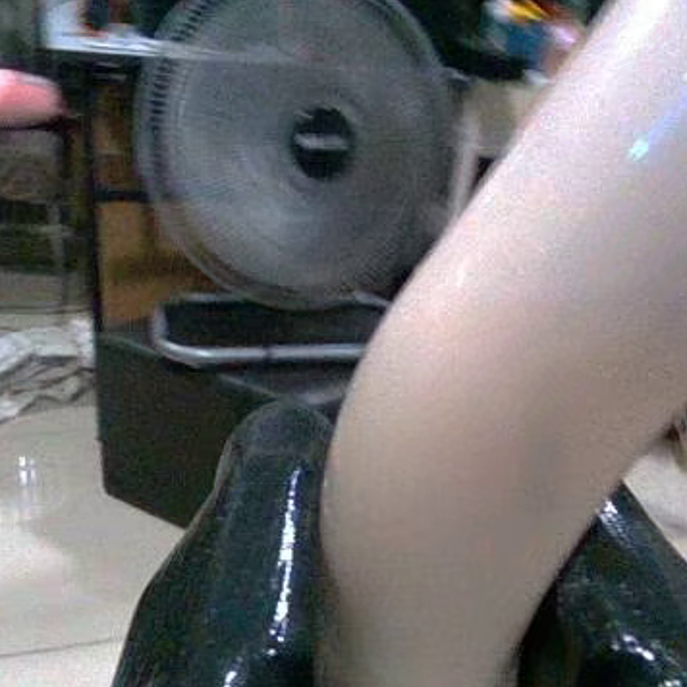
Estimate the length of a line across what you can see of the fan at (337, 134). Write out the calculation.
Physical size ≈ 40.5 cm
Endpoints: (137, 127), (448, 139)
Size in pixels = √((448 - 137)² + (139 - 127)²) = 311 px
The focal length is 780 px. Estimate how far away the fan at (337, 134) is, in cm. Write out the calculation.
Depth = focal length × physical size / size in pixels = 780 × 40.5 / 311 = 101.6 cm
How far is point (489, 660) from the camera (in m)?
0.063
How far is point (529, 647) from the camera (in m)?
0.064
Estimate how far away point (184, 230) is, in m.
0.985
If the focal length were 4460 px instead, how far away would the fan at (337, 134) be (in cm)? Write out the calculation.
Depth = focal length × physical size / size in pixels = 4460 × 40.5 / 311 = 580.8 cm
